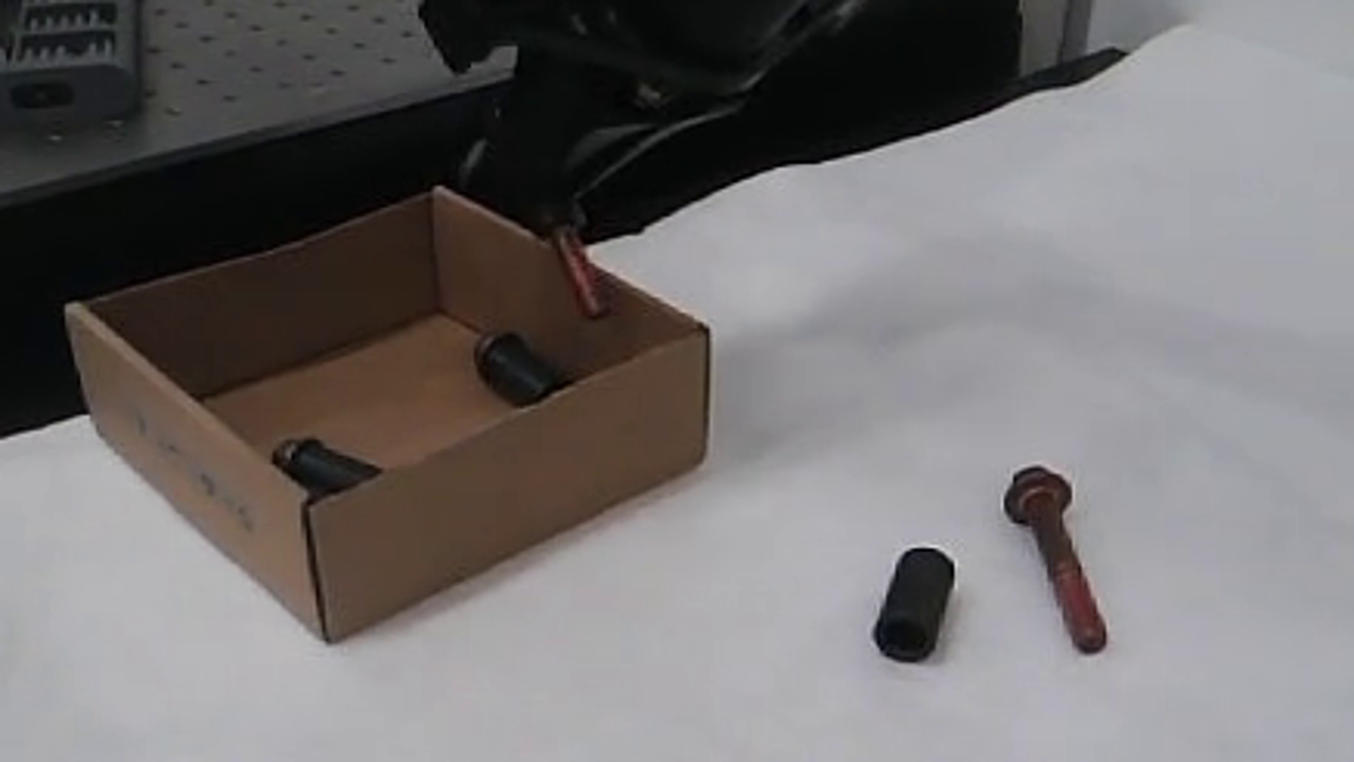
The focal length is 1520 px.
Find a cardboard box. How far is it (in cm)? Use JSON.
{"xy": [342, 336], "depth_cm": 56.2}
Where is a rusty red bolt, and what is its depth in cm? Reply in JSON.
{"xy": [1036, 500], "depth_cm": 46.4}
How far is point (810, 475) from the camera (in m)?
0.496
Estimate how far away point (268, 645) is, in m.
0.430
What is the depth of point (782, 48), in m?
0.425
